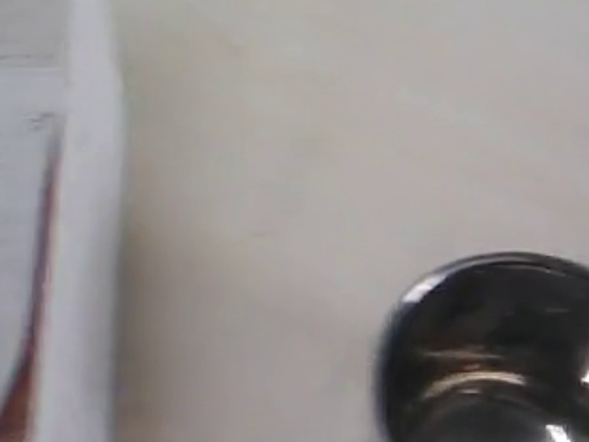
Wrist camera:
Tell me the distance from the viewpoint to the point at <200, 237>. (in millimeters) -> 298 millimetres
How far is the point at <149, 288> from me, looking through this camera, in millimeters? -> 289 millimetres
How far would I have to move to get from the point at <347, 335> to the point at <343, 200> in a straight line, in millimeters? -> 48 millimetres
